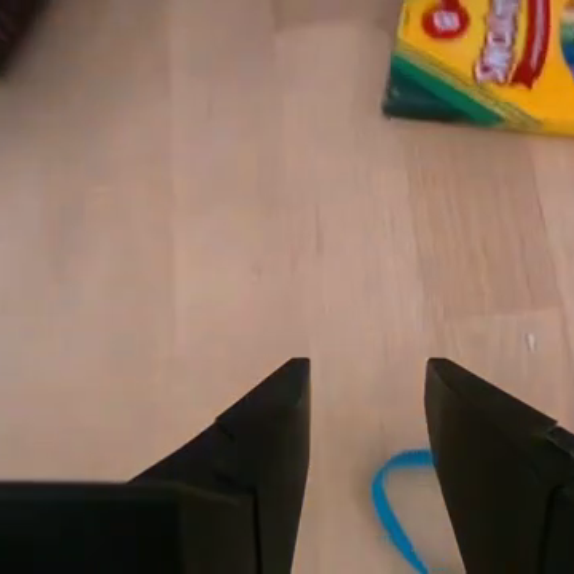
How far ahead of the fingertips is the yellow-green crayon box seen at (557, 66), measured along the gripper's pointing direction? ~4.2 inches
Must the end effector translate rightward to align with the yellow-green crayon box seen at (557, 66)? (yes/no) yes
